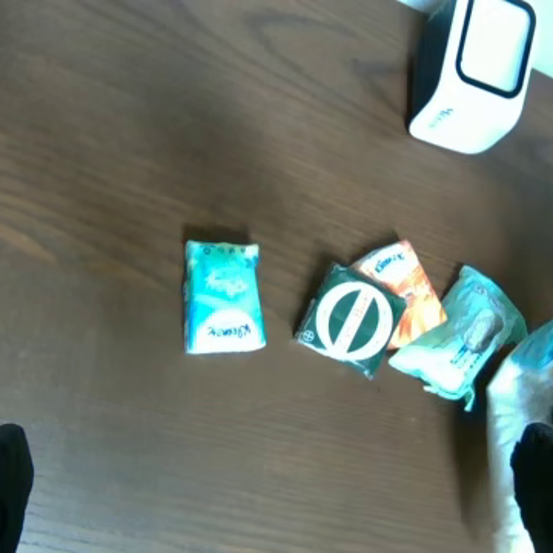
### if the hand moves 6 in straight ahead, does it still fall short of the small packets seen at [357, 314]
Yes

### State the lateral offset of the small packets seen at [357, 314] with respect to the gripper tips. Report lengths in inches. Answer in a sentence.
The lateral move that lines the hand up with the small packets seen at [357, 314] is 2.5 in right.

